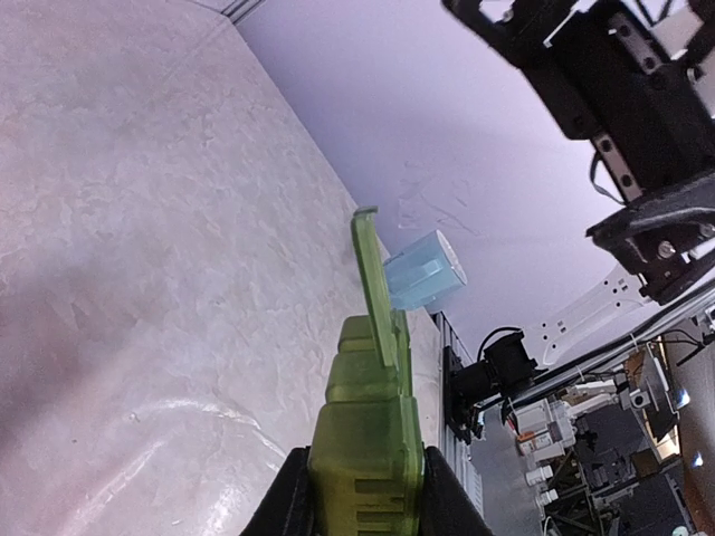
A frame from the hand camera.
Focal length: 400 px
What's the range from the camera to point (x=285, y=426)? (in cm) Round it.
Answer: Roughly 26 centimeters.
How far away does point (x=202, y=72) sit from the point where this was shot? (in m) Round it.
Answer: It's about 0.40 meters away.
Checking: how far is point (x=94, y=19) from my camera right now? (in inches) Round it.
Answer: Roughly 10 inches.
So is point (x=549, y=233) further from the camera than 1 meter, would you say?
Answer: nope
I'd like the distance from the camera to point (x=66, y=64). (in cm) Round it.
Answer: Somewhere near 21 centimeters.
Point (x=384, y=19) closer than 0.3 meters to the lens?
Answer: nope
